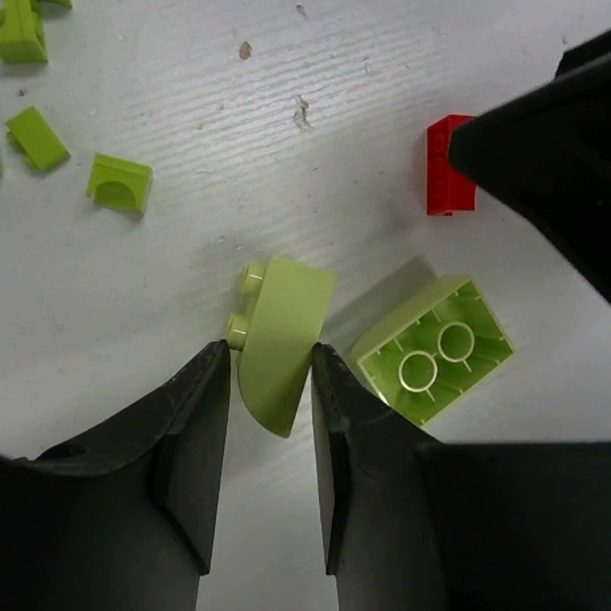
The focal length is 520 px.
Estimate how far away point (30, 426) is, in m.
0.159
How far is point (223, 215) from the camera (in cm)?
17.1
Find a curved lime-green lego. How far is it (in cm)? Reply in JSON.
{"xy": [286, 332], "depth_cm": 14.1}
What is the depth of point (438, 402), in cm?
17.0
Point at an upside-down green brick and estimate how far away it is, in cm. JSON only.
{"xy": [436, 348], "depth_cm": 16.6}
